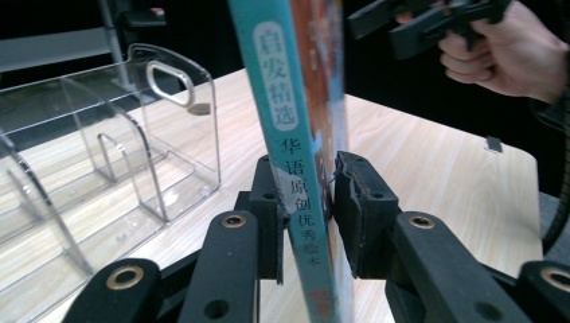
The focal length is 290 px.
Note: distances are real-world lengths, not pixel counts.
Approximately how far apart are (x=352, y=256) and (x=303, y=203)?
2.3 cm

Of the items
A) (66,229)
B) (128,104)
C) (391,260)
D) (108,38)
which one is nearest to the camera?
(391,260)

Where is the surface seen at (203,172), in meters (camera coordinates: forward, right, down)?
(0.363, -0.101, 0.014)

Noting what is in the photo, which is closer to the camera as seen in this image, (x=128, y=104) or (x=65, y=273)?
(x=65, y=273)

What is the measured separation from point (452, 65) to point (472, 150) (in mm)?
267

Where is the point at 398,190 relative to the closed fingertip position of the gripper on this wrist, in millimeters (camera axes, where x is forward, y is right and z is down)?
(281, 144, 31)

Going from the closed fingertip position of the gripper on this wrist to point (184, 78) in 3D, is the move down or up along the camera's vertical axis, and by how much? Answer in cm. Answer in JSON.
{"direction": "up", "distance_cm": 9.3}

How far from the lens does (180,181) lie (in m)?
0.358

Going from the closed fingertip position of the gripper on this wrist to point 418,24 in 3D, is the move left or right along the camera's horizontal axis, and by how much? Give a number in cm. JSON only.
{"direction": "right", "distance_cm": 8.8}

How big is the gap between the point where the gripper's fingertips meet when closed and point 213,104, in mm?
209

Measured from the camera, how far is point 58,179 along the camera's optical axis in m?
0.354

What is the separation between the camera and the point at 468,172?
0.437 m

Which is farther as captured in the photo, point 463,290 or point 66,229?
point 66,229

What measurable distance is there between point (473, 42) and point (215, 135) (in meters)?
0.260

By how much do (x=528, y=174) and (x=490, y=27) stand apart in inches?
12.43

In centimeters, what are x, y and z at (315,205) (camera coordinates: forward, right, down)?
(7.9, 0.8, 1.2)

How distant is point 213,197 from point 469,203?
332 mm

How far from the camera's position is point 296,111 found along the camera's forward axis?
6.6 cm

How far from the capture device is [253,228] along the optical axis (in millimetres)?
70

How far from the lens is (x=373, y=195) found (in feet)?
0.265

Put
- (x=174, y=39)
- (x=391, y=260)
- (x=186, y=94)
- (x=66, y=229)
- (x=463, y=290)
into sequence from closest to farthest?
(x=463, y=290), (x=391, y=260), (x=66, y=229), (x=186, y=94), (x=174, y=39)

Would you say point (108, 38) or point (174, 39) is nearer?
point (174, 39)

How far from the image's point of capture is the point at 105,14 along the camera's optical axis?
70.93 inches

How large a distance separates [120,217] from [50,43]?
193.1cm

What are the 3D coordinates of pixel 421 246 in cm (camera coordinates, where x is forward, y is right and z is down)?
(6.4, 3.0, 1.9)

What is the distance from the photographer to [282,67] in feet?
0.202

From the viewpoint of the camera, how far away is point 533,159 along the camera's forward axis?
0.481 metres
